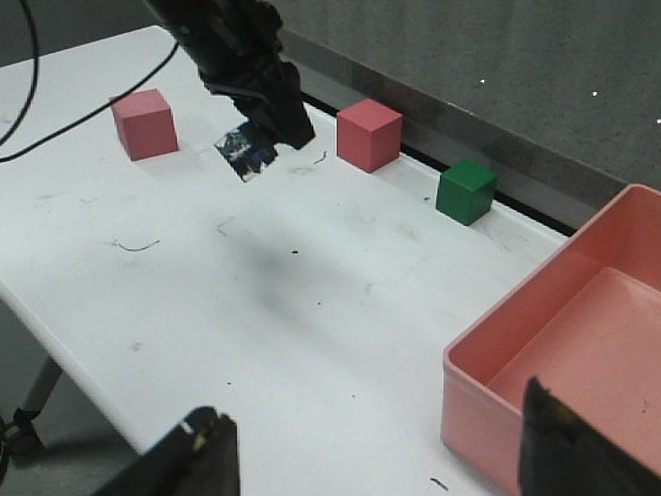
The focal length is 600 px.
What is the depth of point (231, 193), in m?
0.719
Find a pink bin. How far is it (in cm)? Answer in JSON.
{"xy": [635, 324], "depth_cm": 58.7}
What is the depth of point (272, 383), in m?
0.523
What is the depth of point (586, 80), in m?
0.771
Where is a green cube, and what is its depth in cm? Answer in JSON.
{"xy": [467, 184], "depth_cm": 67.2}
